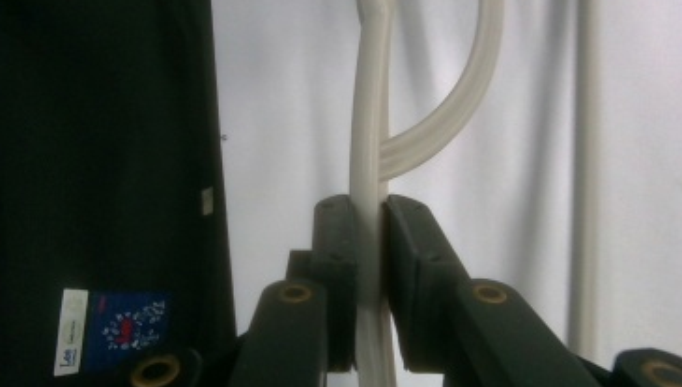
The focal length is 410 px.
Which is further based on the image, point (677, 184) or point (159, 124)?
point (159, 124)

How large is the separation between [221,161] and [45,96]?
0.124 m

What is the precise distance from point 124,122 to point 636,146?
269mm

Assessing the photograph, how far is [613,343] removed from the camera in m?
0.163

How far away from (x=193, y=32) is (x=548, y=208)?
0.751 ft

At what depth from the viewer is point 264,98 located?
0.200 meters

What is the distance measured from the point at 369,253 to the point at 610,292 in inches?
5.15

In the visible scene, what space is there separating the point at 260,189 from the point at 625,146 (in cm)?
16.1

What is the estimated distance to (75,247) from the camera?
0.747 feet

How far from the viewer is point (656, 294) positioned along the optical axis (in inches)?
6.46

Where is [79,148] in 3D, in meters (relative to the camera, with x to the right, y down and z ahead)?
(-0.154, -0.026, 0.234)

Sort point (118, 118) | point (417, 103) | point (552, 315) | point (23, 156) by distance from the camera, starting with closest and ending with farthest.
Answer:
point (552, 315)
point (417, 103)
point (23, 156)
point (118, 118)

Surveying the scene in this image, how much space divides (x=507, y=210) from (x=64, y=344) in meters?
0.247

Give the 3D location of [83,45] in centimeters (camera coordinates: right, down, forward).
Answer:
(-15.7, -9.0, 24.3)

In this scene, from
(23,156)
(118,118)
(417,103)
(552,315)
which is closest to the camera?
(552,315)

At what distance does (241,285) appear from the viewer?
186 mm

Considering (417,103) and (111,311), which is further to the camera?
(111,311)

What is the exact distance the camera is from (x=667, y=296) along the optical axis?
0.163 m

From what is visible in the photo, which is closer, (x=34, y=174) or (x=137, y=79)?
(x=34, y=174)

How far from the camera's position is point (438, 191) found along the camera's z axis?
0.597 ft

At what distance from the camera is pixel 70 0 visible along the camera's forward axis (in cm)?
24.7

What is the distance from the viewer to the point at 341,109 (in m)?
0.194

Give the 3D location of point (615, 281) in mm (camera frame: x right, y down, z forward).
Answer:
(112, 36, 167)
